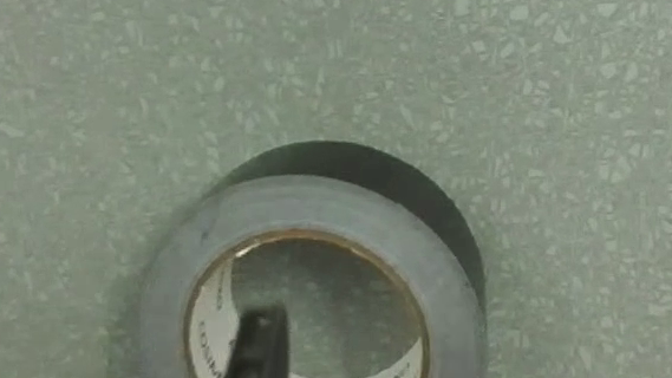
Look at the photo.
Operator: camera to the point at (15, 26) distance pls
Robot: The camera is 12.6 inches from the point at (15, 26).
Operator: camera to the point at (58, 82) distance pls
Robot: The camera is 12.7 inches from the point at (58, 82).
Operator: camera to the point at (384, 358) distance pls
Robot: The camera is 13.0 inches from the point at (384, 358).
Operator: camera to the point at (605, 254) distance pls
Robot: The camera is 12.0 inches from the point at (605, 254).
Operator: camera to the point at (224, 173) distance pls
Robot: The camera is 12.7 inches from the point at (224, 173).
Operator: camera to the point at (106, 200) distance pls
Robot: The camera is 13.1 inches from the point at (106, 200).
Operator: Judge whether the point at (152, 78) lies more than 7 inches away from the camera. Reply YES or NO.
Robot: YES
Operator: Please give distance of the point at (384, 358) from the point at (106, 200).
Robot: The distance is about 4.8 inches.
